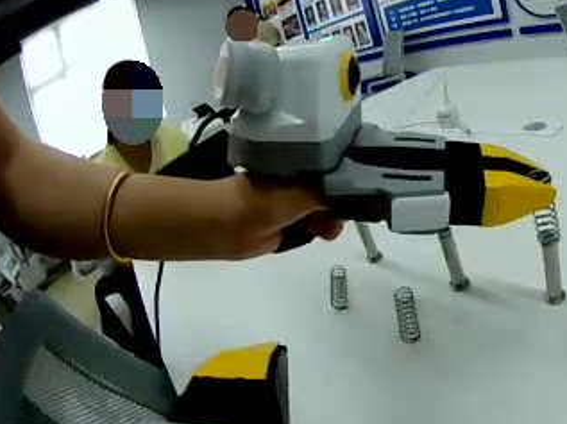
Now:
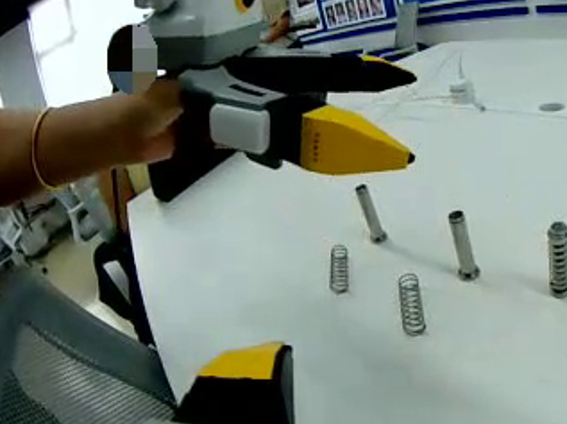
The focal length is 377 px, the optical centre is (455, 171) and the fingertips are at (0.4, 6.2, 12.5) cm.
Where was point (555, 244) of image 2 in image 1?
[547, 255]
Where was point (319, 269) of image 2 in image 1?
[320, 289]
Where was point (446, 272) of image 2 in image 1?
[440, 285]
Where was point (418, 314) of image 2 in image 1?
[414, 323]
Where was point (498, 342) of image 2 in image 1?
[492, 346]
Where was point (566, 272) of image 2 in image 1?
[557, 281]
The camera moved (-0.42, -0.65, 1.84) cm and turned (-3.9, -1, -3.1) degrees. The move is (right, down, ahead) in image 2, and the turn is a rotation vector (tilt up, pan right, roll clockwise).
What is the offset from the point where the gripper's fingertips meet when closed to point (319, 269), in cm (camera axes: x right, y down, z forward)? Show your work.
Match in image 1: (320, 289)
Lens distortion: too large to triangulate
Depth by eye ≈ 32.6 cm
Right of the camera ≈ -12.7 cm
Down from the camera ≈ 9.1 cm
Offset = (right, down, depth) - fingertips = (-12.7, 9.1, 32.6) - (0.4, 6.2, 12.5) = (-13.1, 2.9, 20.1) cm
Is that point where the fingertips would close? no
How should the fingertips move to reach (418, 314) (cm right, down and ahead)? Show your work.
Match in image 1: (414, 323)
Lens distortion: too large to triangulate
Depth by eye ≈ 25.4 cm
Right of the camera ≈ -2.7 cm
Down from the camera ≈ 10.2 cm
Offset = (right, down, depth) - fingertips = (-2.7, 10.2, 25.4) - (0.4, 6.2, 12.5) = (-3.1, 4.0, 12.9) cm
Is that point where the fingertips would close? no
